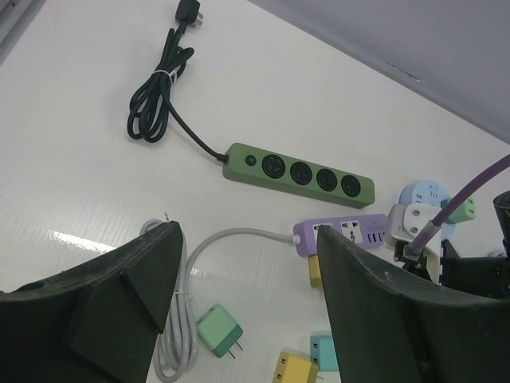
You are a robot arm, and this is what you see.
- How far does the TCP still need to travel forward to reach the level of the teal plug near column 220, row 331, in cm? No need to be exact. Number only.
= 2
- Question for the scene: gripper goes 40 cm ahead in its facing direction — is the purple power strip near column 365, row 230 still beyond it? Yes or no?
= No
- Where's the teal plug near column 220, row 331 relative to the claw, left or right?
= left
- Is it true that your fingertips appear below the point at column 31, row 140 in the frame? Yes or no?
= Yes
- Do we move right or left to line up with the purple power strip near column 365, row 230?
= right
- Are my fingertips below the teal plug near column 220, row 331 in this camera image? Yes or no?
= No
